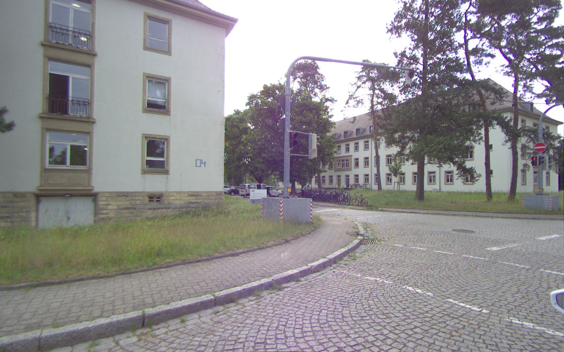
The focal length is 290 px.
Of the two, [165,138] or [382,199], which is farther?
[382,199]

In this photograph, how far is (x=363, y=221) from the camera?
1279cm

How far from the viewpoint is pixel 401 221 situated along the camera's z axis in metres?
12.7

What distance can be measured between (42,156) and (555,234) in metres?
21.4

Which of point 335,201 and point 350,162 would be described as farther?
point 350,162

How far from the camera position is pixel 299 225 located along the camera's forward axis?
371 inches

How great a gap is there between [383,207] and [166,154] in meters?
14.2

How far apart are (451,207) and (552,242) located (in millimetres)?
11366

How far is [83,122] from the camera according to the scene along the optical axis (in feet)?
50.3

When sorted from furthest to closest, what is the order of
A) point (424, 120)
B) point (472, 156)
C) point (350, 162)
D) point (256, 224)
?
point (350, 162)
point (472, 156)
point (424, 120)
point (256, 224)

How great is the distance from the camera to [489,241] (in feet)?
25.8

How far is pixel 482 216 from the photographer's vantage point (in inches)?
562

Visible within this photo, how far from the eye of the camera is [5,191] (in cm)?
1374

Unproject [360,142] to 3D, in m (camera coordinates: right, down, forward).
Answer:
(16.65, -7.54, 62.92)

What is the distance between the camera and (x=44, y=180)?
14.5 metres

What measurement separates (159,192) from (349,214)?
437 inches

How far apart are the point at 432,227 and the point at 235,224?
7063mm

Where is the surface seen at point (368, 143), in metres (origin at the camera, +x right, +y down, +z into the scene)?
(17.78, -6.93, 60.97)

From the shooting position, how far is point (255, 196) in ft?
66.9

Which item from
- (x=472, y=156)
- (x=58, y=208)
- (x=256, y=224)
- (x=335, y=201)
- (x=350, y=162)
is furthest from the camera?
(x=350, y=162)

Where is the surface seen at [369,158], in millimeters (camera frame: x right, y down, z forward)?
(17938, -3994, 60529)

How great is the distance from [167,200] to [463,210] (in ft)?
58.2

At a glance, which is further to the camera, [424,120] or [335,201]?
[335,201]
